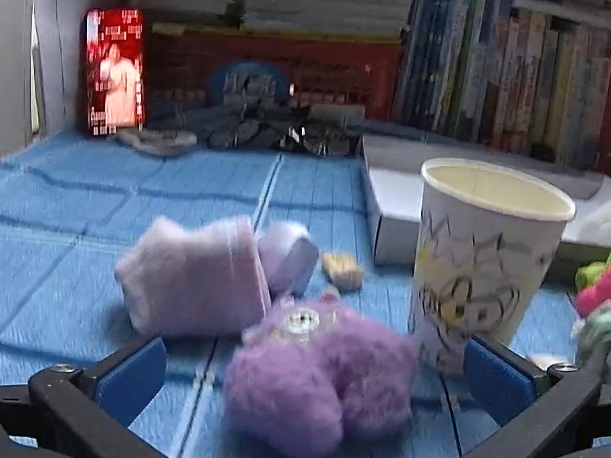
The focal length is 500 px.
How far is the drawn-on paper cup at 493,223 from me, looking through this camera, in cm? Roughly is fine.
About 19 cm from the camera.

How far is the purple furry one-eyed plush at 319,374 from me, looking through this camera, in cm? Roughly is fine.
About 18 cm from the camera.

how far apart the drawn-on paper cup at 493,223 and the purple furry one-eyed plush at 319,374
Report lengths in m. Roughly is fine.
Estimated: 0.09 m.

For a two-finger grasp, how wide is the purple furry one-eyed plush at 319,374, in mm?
roughly 72 mm

